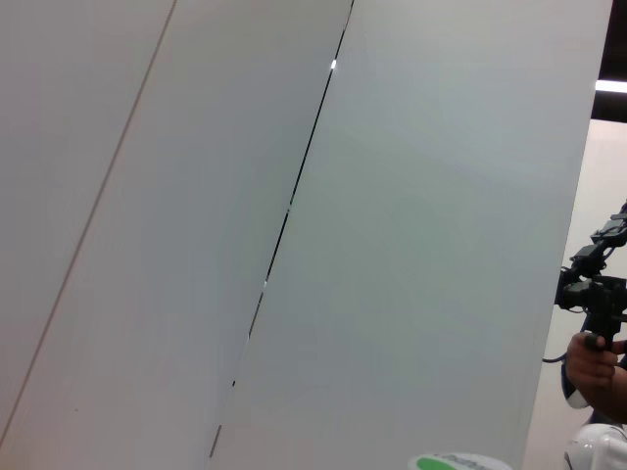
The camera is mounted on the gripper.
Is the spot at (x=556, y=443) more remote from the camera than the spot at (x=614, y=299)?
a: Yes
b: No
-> a
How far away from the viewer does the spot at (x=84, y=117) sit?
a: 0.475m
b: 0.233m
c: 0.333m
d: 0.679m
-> a
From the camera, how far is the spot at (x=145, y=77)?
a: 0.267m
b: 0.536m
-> b
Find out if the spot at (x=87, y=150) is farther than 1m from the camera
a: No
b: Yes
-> a
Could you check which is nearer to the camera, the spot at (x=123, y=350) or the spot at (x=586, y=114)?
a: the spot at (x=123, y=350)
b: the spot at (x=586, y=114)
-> a
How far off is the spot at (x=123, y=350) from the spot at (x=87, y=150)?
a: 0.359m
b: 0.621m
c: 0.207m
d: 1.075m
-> c
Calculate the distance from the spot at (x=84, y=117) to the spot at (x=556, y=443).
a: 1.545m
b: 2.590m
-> b
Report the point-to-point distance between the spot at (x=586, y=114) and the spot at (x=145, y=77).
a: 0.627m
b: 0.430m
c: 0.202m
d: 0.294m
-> a
